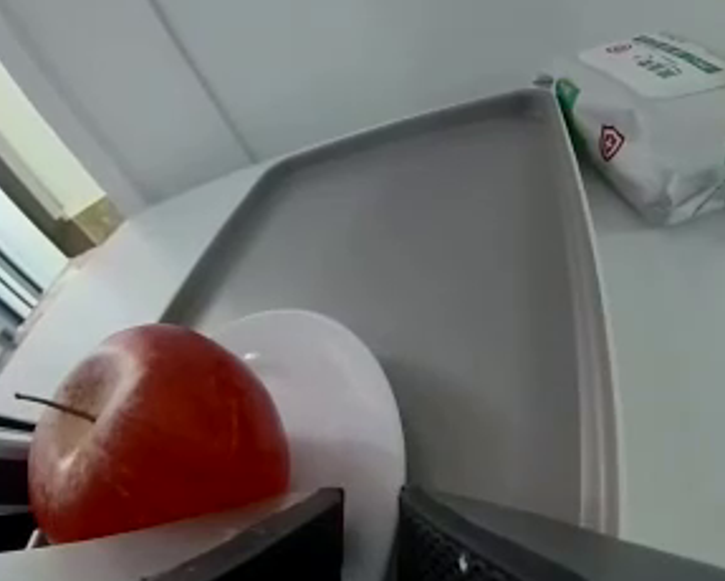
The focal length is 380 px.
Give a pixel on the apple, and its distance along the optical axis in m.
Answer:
[157, 430], 0.099 m

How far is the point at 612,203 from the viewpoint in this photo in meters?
0.178

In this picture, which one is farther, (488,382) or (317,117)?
(317,117)

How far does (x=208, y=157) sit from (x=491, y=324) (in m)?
0.642

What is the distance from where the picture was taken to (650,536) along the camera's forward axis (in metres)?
0.081

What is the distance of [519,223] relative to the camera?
0.188m

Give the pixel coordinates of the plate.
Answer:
(347, 385)

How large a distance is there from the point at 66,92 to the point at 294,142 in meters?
0.466

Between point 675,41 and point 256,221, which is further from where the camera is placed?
point 256,221

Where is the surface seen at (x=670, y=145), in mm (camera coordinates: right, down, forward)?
(144, -69, 145)

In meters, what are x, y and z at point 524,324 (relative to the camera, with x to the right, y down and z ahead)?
(0.065, 0.014, 0.147)

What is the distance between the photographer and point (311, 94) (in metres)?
0.526

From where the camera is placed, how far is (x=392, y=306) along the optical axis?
186 mm

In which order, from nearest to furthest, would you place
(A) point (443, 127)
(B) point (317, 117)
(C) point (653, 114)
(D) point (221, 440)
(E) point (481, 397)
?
(D) point (221, 440) < (E) point (481, 397) < (C) point (653, 114) < (A) point (443, 127) < (B) point (317, 117)

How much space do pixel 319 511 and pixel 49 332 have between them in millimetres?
636

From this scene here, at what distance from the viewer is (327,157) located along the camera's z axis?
1.138 feet

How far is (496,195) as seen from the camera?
0.212 m

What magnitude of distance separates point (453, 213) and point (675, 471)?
167mm

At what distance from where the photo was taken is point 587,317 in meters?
0.135
